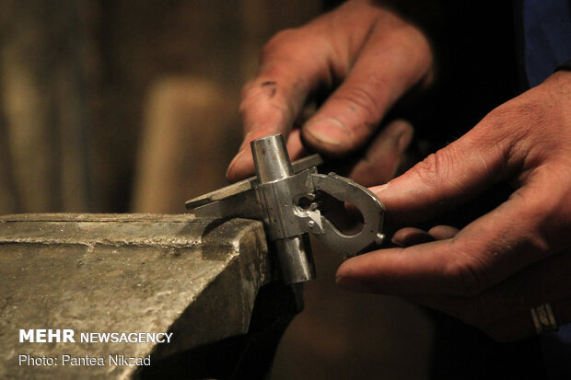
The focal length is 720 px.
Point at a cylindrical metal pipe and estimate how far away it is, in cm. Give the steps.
Pixel: (271, 173)
Endpoints: (267, 136), (300, 282)
Apparent size = √((300 − 267)² + (282 − 136)²) = 150 px
Physical size ≈ 5.8 cm
Depth = focal length × physical size ÷ apparent size = 720 × 5.8 ÷ 150 = 27.8 cm
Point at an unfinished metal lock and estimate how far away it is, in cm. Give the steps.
Pixel: (293, 206)
Endpoints: (188, 201), (383, 236)
Apparent size = √((383 − 188)² + (236 − 201)²) = 198 px
Physical size ≈ 7.6 cm
Depth = focal length × physical size ÷ apparent size = 720 × 7.6 ÷ 198 = 27.6 cm
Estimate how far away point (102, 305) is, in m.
0.25
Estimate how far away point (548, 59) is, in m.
0.34
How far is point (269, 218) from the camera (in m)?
0.28
